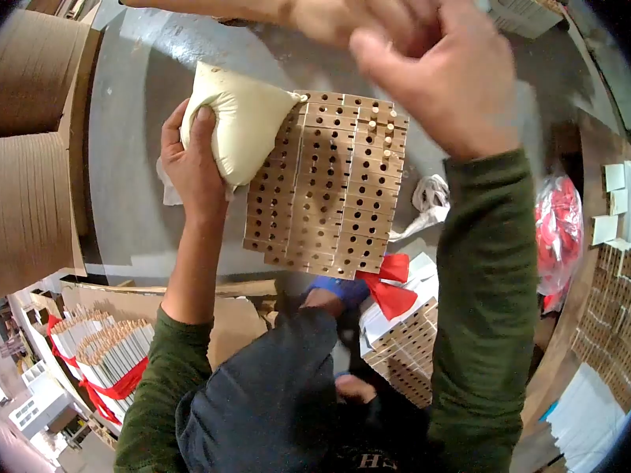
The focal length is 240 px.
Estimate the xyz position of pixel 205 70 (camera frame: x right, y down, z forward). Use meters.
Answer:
(-0.112, -0.174, 0.188)

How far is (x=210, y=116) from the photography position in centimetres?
19.6

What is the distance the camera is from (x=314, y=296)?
0.478 m

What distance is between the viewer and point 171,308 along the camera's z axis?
0.253m

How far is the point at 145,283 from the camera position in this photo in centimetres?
59.4

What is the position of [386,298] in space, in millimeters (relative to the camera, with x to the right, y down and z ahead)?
(104, 90, 335)

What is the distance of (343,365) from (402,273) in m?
0.349

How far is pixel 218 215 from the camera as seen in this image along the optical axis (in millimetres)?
249

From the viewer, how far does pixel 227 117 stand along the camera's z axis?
194 mm

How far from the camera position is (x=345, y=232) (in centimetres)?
29.0

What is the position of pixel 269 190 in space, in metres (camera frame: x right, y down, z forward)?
(-0.057, -0.057, 0.292)

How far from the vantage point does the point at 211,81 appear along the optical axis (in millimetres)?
187

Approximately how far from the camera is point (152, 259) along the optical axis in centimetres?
58.6
